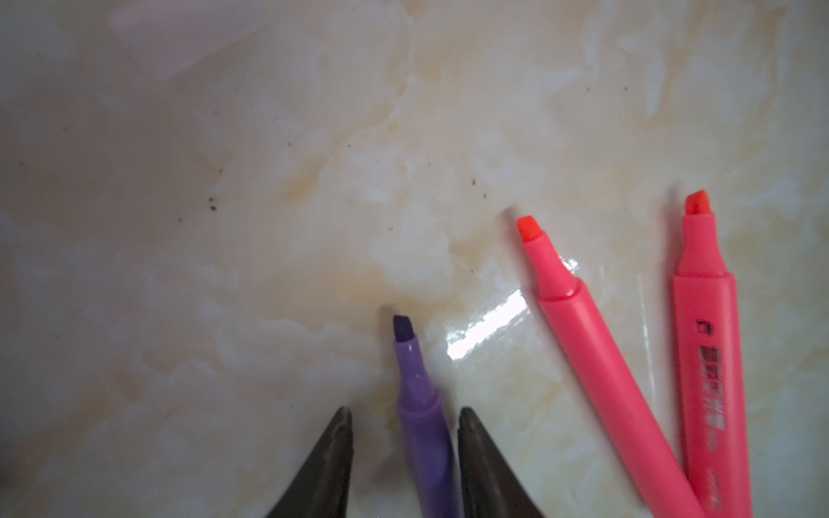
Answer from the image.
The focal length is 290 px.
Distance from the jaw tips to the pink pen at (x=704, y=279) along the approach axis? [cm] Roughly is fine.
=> Approx. 2 centimeters.
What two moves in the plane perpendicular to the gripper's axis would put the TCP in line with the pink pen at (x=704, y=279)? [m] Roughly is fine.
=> The gripper should go 0.10 meters to the right and 0.04 meters up.
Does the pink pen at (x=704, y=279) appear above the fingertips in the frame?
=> Yes.
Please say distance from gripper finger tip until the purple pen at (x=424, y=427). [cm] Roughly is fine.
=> 1 centimeter in a straight line.
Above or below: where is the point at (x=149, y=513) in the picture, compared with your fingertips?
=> In the picture, the point at (x=149, y=513) is below the fingertips.
